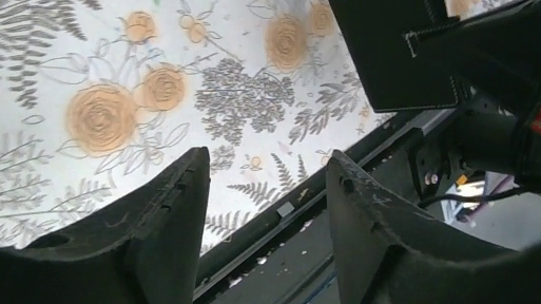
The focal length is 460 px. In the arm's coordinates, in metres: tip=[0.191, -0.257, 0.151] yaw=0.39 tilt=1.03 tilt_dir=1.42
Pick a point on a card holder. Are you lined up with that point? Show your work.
Card holder: at (408, 81)
Spot straight below the gripper: (105, 123)
Error right in the image ~ 0.171 m
Error up in the image ~ 0.024 m
Image right, in the arm's axes = (cos(yaw), sin(yaw)) = (cos(0.39), sin(0.39)) = (0.925, 0.380)
Image up, in the arm's axes = (-sin(yaw), cos(yaw)) = (-0.380, 0.925)
Move = error right * image right + error up * image up = 0.171 * (0.925, 0.380) + 0.024 * (-0.380, 0.925) = (0.149, 0.087) m
Goal = tip + move = (0.191, -0.257) + (0.149, 0.087) = (0.340, -0.170) m
Length of the move = sqrt(0.149**2 + 0.087**2) = 0.173 m
Lined up (within 0.02 m)? 0.173 >= 0.02, so no
